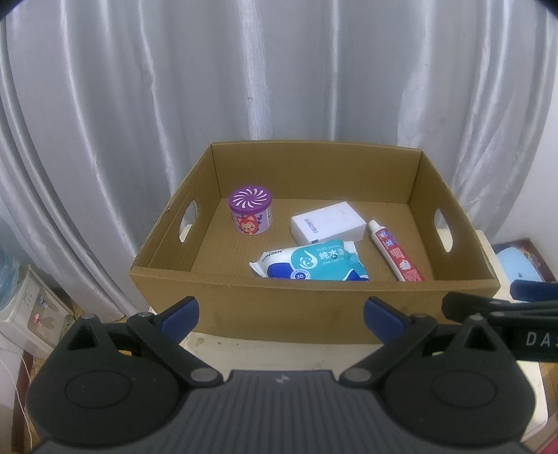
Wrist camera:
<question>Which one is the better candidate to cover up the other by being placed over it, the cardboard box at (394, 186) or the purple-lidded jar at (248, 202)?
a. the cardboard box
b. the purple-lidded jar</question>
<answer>a.</answer>
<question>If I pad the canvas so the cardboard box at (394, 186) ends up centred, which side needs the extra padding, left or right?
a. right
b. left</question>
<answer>a.</answer>
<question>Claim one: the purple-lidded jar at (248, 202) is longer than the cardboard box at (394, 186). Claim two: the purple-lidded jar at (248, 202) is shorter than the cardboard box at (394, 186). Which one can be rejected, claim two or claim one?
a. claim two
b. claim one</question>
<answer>b.</answer>
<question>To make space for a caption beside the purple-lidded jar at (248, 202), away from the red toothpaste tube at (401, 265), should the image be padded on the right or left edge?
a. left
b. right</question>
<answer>a.</answer>
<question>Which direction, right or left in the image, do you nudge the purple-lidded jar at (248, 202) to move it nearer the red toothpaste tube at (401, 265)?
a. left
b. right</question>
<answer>b.</answer>
